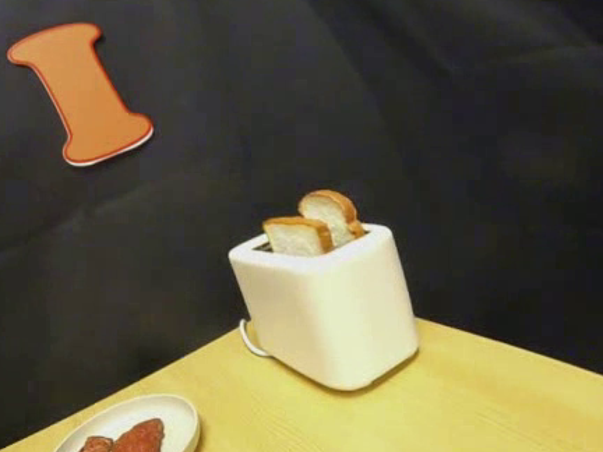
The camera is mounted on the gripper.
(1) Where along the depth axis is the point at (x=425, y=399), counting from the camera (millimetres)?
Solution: 406 mm
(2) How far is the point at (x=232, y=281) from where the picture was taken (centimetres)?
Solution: 78.8 cm
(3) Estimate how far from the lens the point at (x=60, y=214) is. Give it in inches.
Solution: 25.1 in
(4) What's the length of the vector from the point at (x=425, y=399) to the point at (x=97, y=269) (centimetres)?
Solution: 53.7 cm
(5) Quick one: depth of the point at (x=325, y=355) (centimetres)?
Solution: 43.7 cm
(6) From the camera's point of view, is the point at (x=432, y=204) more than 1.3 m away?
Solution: no
